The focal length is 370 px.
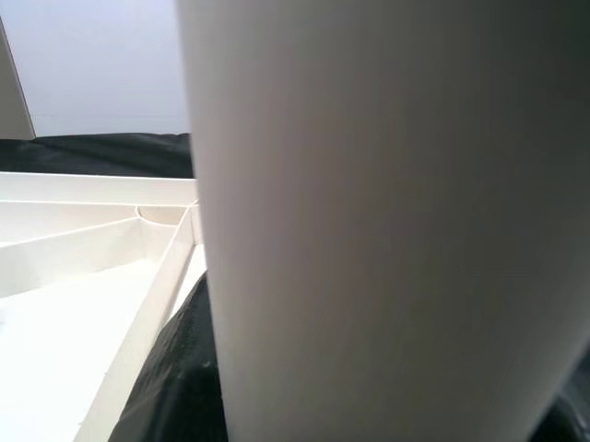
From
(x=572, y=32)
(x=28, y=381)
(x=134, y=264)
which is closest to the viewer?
(x=572, y=32)

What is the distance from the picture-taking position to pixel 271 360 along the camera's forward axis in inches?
2.42

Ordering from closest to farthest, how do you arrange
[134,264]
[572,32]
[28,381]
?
[572,32] → [28,381] → [134,264]

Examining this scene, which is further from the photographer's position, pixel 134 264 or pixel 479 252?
pixel 134 264

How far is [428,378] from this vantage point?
6.0cm

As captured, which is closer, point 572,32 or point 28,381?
point 572,32

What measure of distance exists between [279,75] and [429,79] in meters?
0.018

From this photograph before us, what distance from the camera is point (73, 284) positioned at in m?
0.253

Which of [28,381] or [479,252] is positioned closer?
[479,252]

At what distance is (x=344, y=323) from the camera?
0.184ft

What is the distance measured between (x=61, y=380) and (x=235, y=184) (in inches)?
7.50

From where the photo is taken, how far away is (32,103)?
1.555ft

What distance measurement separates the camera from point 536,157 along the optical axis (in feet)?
0.148

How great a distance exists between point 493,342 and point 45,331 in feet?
0.785

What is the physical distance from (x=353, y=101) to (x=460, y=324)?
36mm

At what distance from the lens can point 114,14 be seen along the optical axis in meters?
0.449

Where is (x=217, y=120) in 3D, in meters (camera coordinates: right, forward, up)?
(-0.011, 0.054, 0.014)

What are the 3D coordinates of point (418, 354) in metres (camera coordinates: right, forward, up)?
(0.019, 0.057, -0.021)

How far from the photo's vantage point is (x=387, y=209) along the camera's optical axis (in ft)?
0.160

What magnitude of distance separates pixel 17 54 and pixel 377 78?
0.567m

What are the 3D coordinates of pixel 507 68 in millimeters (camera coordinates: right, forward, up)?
(24, 42, 17)

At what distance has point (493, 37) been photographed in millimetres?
41

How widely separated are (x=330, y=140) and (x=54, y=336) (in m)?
0.230
